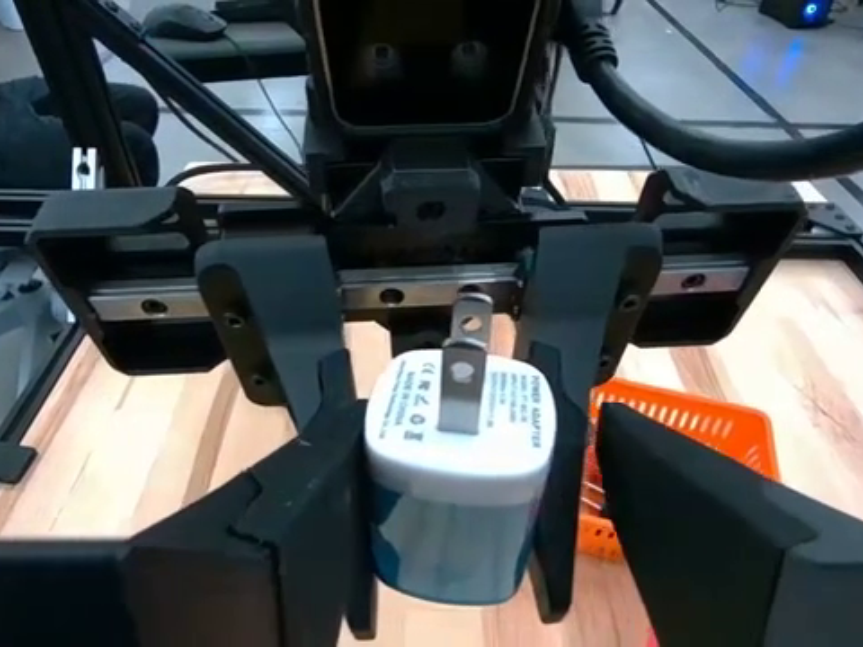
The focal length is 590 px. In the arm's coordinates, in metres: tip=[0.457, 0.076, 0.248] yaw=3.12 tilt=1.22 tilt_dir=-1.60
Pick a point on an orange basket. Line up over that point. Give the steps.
Orange basket: at (730, 428)
Spot straight below the gripper: (486, 426)
Gap right in the image ~ 0.192 m
Gap up in the image ~ 0.178 m
Image right, in the arm's axes = (cos(yaw), sin(yaw)) = (cos(3.12), sin(3.12)) = (-1.000, 0.022)
Image up, in the arm's axes = (-sin(yaw), cos(yaw)) = (-0.022, -1.000)
Move = gap right * image right + gap up * image up = 0.192 * (-1.000, 0.022) + 0.178 * (-0.022, -1.000) = (-0.196, -0.174) m
New position = tip + move = (0.457, 0.076) + (-0.196, -0.174) = (0.261, -0.098) m
Distance to move = sqrt((-0.196)**2 + (-0.174)**2) = 0.262 m
Lined up before moving (within 0.02 m)? 0.262 >= 0.02, so no
